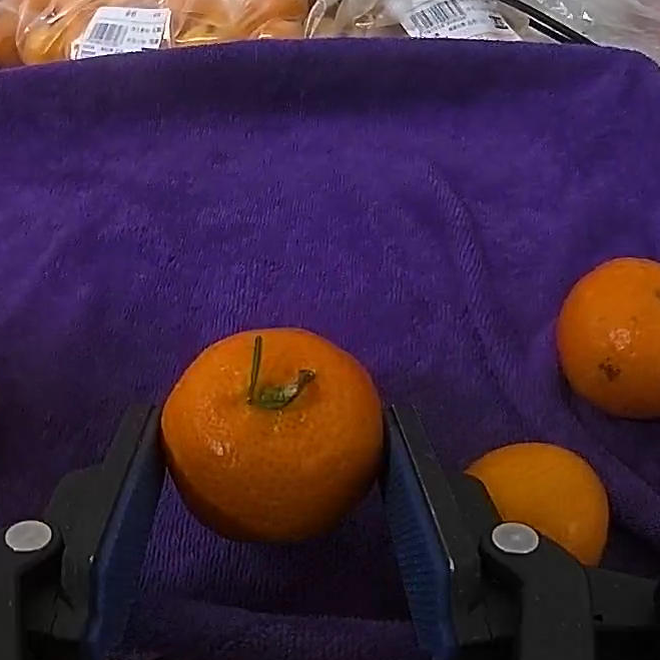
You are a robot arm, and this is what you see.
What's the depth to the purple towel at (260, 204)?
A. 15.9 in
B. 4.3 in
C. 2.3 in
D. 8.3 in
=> D. 8.3 in
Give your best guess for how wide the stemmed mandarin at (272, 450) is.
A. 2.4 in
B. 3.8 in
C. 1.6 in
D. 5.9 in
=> C. 1.6 in
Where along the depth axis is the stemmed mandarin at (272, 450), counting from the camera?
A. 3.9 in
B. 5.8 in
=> A. 3.9 in
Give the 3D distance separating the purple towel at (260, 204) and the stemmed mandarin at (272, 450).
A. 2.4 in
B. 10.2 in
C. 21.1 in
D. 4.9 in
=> D. 4.9 in
